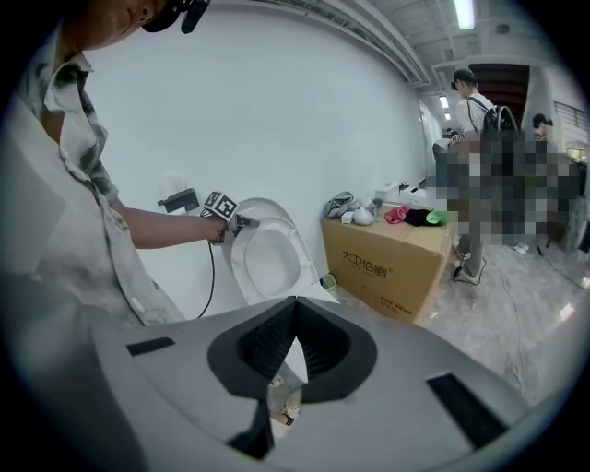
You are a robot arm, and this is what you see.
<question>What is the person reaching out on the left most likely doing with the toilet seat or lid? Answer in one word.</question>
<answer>Moving</answer>
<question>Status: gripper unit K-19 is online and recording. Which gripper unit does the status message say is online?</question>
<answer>The unit that is online is K-19.</answer>
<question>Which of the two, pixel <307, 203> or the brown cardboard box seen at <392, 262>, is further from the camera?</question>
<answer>Pixel <307, 203></answer>
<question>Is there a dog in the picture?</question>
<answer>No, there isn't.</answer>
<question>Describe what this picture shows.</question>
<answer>A fisheye view of a bright room where a person in a patterned shirt reaches toward a white toilet seat beside a cardboard box with cloth items on top, with other people in the background.</answer>
